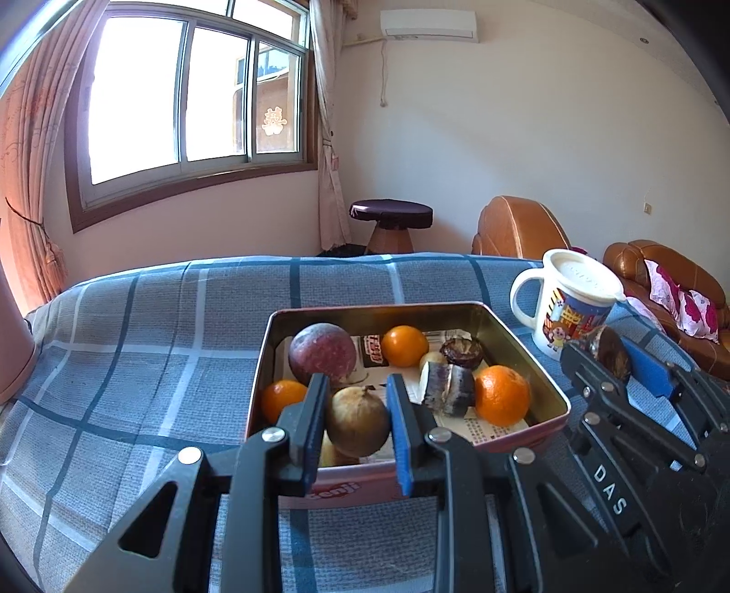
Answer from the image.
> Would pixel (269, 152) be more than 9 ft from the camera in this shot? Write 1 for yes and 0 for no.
0
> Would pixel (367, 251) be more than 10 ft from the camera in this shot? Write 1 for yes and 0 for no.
0
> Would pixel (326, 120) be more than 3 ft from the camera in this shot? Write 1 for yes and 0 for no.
1
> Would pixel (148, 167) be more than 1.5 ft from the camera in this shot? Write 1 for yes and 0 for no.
1
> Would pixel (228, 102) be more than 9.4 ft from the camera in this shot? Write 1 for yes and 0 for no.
0
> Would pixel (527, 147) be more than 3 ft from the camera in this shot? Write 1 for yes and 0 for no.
1
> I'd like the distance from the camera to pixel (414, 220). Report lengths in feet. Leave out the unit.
6.0
